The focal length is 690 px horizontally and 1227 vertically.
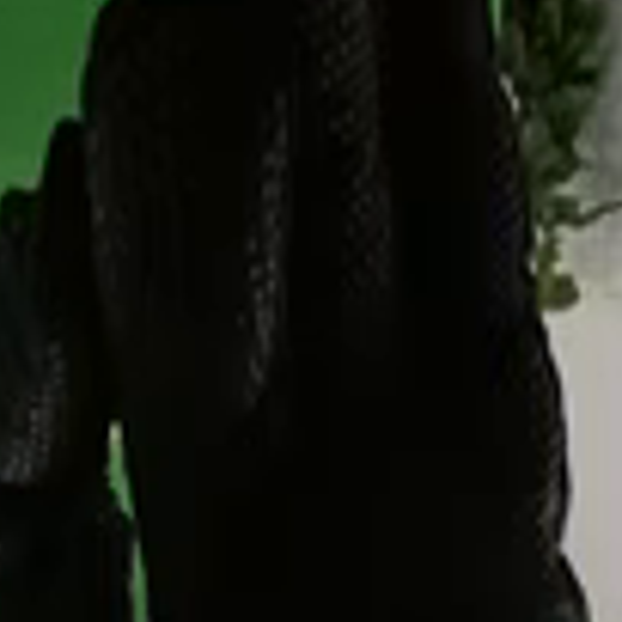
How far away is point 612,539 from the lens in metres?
2.536

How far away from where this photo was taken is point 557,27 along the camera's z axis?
2492mm

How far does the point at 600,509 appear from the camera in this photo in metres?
2.566

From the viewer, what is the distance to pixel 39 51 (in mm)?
1196

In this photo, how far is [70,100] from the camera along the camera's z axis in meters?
1.225
